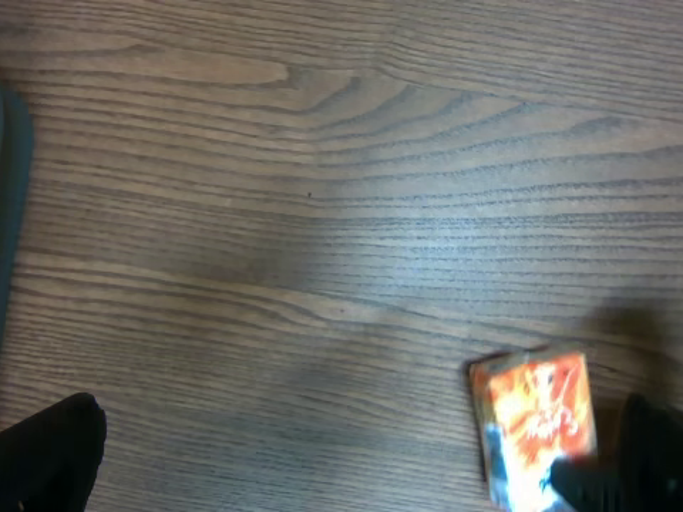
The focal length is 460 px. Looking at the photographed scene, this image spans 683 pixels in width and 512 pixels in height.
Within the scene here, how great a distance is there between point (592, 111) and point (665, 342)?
0.436ft

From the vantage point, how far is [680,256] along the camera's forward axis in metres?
0.249

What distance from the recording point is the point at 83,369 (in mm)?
251

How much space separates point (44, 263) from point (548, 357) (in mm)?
271

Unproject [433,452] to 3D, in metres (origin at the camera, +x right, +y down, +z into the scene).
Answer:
(0.050, 0.107, 0.248)

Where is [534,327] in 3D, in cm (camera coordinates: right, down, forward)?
(10.5, 3.9, 24.9)

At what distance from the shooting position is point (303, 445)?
24.9cm

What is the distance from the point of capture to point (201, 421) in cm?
24.9

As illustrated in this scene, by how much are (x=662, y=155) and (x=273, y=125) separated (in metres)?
0.215

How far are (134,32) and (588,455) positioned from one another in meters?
0.321

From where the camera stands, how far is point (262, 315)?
250 millimetres

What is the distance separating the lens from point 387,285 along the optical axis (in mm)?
250

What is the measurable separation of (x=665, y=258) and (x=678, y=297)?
2.3 centimetres

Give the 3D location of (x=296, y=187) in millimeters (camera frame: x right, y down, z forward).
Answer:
(-24, -37, 252)

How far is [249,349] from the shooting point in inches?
9.84

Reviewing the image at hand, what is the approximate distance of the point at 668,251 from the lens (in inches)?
9.81

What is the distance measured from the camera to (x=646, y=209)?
250 mm

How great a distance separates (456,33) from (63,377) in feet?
0.937
